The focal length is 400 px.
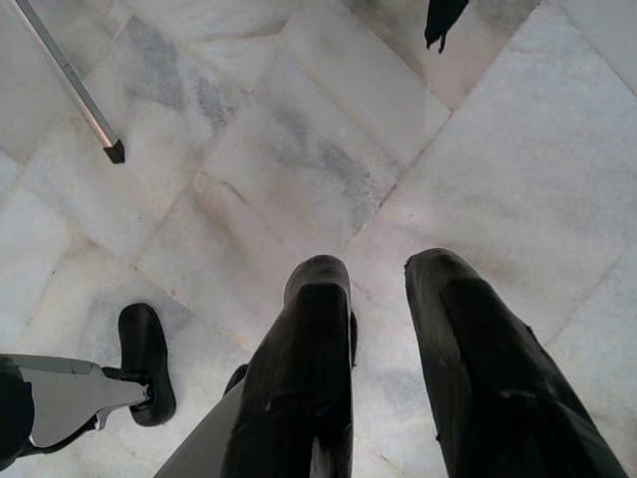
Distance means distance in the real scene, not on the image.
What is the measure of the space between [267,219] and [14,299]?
476 mm

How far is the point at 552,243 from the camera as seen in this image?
24.52 inches

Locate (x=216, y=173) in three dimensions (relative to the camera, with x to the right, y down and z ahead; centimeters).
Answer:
(-17.0, -10.7, 67.3)

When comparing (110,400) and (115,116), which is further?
(115,116)

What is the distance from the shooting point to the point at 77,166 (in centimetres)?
70.0

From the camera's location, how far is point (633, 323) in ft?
1.998

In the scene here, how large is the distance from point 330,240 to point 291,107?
0.230 metres

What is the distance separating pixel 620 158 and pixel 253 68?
1.969 feet

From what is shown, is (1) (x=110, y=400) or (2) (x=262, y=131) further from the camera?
(2) (x=262, y=131)

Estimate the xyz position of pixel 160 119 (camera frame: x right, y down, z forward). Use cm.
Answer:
(-26.9, -20.2, 68.5)

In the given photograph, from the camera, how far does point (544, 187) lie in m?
0.625

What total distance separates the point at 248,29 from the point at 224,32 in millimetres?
41

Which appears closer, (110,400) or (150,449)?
(110,400)

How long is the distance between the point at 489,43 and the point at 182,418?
790 mm

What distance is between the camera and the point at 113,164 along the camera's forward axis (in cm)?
69.2

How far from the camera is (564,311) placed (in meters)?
0.619

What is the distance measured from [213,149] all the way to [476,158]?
428mm

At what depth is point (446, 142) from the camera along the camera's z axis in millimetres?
636

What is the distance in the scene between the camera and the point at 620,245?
0.614 metres

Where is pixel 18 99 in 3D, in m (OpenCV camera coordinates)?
(-0.536, -0.249, 0.715)

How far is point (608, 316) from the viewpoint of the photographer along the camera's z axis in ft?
2.010
